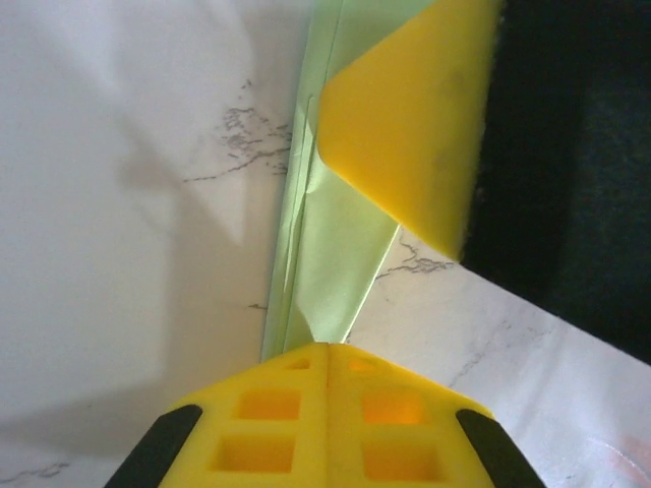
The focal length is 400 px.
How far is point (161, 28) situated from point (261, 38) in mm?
19

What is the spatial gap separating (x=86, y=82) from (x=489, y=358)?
0.132 m

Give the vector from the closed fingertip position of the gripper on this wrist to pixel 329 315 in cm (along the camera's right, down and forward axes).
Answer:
(0.0, -1.3, -0.2)

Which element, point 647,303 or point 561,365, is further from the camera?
point 561,365

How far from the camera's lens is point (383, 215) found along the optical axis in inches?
3.85

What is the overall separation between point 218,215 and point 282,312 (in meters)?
0.026

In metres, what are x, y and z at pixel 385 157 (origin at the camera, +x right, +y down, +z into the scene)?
(0.009, -0.012, 0.058)

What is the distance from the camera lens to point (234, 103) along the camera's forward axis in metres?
0.076

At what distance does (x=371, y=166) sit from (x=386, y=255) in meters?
0.043

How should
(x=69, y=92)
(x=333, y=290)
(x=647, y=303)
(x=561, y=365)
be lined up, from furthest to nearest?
(x=561, y=365) → (x=333, y=290) → (x=69, y=92) → (x=647, y=303)

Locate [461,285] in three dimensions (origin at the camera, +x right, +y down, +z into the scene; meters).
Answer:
(0.041, 0.013, 0.119)

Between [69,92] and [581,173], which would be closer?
[581,173]

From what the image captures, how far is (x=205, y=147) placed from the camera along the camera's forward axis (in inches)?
2.92

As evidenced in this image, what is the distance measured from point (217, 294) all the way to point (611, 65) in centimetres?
7.0

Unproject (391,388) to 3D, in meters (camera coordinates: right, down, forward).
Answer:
(0.012, 0.026, 0.070)

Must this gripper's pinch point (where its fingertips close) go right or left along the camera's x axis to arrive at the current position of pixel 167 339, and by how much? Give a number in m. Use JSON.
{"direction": "left", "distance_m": 0.031}

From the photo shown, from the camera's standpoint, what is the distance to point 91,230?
6.6cm

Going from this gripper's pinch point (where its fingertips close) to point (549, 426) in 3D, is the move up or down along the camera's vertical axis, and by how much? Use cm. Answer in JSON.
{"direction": "down", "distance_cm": 4.5}

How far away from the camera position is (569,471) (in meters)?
0.174

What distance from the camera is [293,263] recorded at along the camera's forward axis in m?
0.087

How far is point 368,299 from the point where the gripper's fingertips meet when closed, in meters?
0.019

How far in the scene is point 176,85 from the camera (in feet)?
0.230

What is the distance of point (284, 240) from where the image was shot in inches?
3.33

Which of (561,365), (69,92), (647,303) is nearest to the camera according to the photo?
(647,303)

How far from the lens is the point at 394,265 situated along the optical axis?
0.338 ft
